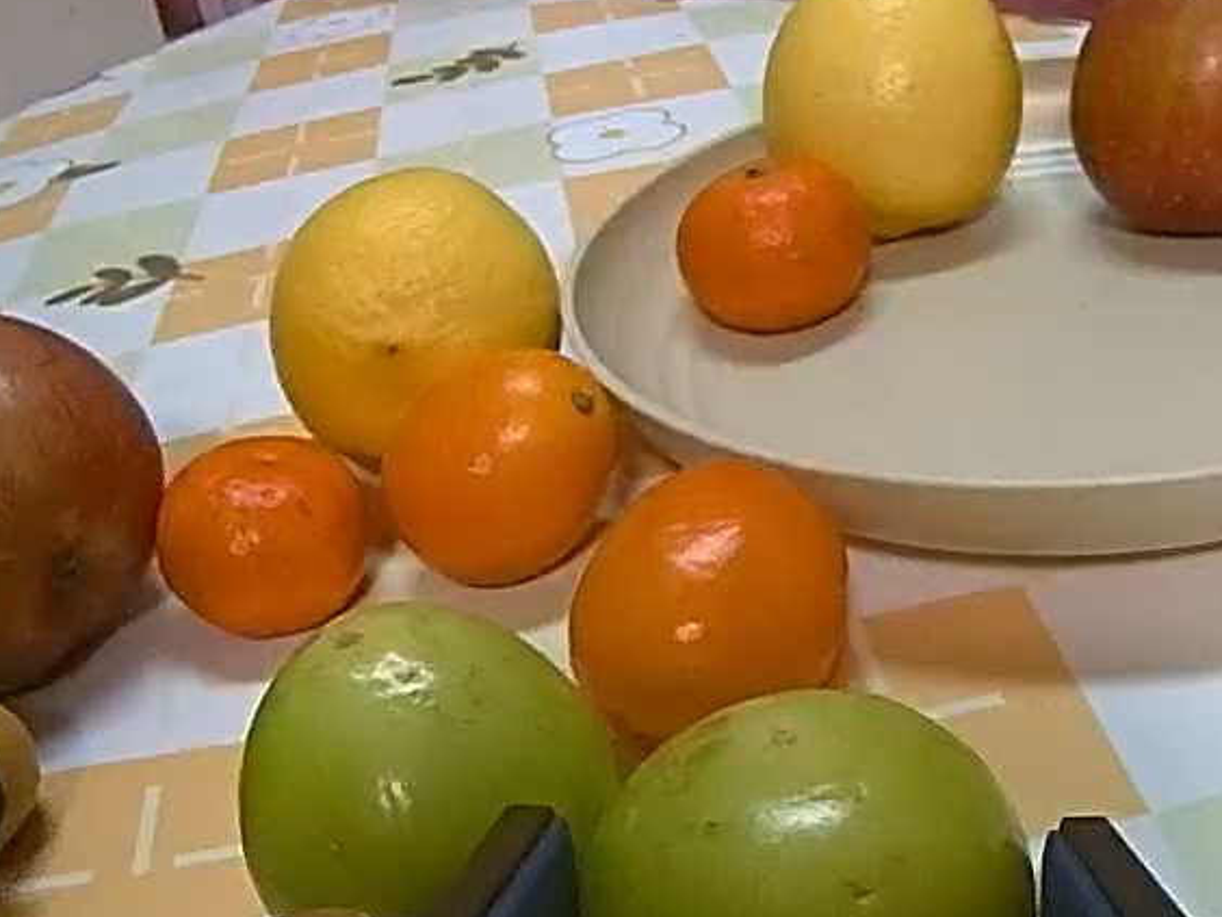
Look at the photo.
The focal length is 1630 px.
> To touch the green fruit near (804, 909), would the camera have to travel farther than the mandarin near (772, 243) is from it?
no
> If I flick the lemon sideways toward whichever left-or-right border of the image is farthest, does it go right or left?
left
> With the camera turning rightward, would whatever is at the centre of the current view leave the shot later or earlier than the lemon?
earlier
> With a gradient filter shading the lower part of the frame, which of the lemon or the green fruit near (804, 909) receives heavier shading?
the green fruit
